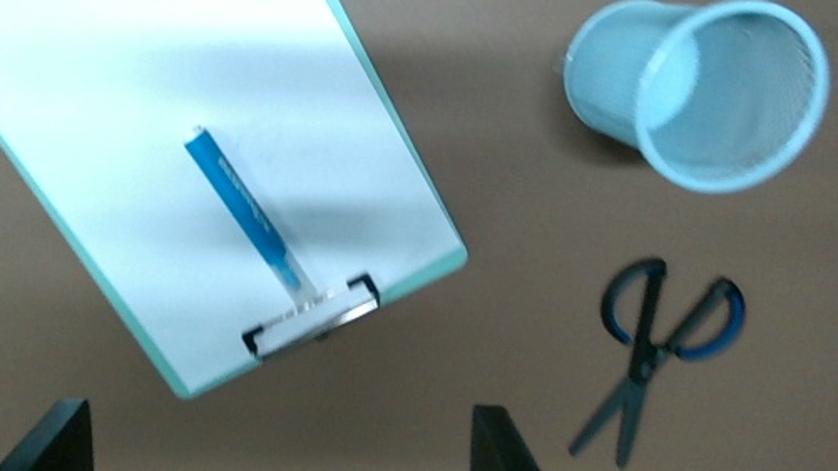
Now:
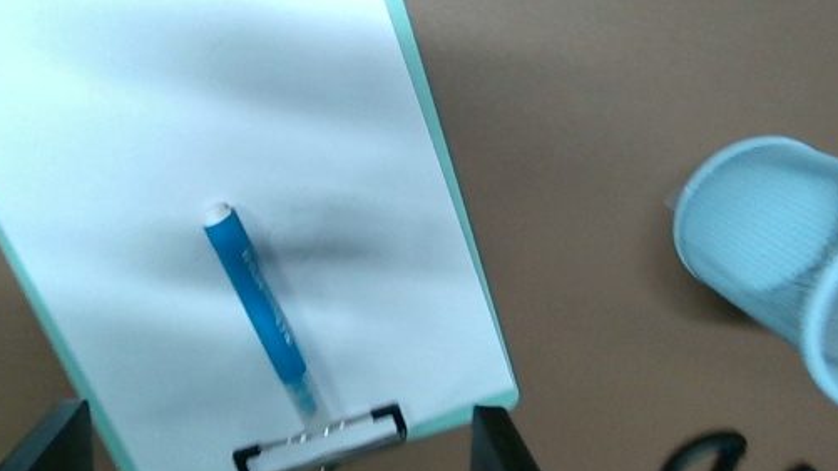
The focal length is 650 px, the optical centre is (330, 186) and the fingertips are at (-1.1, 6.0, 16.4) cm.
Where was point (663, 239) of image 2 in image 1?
[558, 100]
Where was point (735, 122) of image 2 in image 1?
out of view
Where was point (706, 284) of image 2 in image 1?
[601, 132]
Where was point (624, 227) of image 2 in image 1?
[525, 96]
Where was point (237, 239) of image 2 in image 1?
[212, 151]
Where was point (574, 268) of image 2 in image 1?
[491, 137]
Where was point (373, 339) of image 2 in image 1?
[337, 219]
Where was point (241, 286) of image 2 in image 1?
[221, 188]
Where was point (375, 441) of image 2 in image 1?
[355, 306]
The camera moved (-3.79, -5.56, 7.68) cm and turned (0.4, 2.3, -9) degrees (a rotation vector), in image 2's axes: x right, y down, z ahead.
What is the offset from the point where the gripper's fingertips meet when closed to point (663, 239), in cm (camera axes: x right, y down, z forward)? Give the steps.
In image 1: (558, 100)
Lens distortion: small
Corrected for the turn = (558, 100) rotated by (-0.4, -2.3, 9) degrees = (539, 140)
Disparity in x = 539 - 663 = -124 px
Pixels from centre = 539 - 330 = 209 px
Depth = (focal length · move right - pixels from centre · move ahead) / disparity = (650 · (-3.79) - 209 · 7.68) / (-124) = (-2463.5 - 1605.12) / (-124) = -4068.62 / (-124) = 32.8 cm
Right of the camera ≈ 17.0 cm
Down from the camera ≈ 2.7 cm
From the fingertips = (right, down, depth) - fingertips = (17.0, 2.7, 32.8) - (-1.1, 6.0, 16.4) = (18.1, -3.3, 16.4) cm
Between the fingers? no
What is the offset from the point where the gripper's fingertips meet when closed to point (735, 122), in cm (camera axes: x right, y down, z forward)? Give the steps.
In image 1: out of view, so can't triangulate
Estimated depth ≈ 30.8 cm
Right of the camera ≈ 19.4 cm
Down from the camera ≈ -3.1 cm
From the fingertips = (right, down, depth) - fingertips = (19.4, -3.1, 30.8) - (-1.1, 6.0, 16.4) = (20.5, -9.1, 14.4) cm
Between the fingers? no
